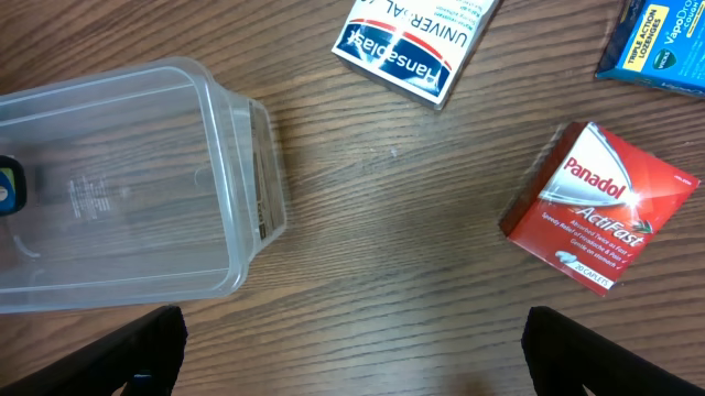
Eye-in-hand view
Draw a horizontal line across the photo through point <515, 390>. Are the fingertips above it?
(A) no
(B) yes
(B) yes
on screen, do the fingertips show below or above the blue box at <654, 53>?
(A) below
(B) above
(A) below
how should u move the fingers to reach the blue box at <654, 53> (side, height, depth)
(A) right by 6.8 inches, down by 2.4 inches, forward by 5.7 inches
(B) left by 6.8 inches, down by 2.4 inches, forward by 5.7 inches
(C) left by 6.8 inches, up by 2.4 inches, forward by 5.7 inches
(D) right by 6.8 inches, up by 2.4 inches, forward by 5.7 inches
(D) right by 6.8 inches, up by 2.4 inches, forward by 5.7 inches
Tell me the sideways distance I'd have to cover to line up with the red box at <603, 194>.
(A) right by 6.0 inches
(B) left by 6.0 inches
(A) right by 6.0 inches
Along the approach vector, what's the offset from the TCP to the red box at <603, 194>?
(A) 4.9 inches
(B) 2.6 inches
(A) 4.9 inches
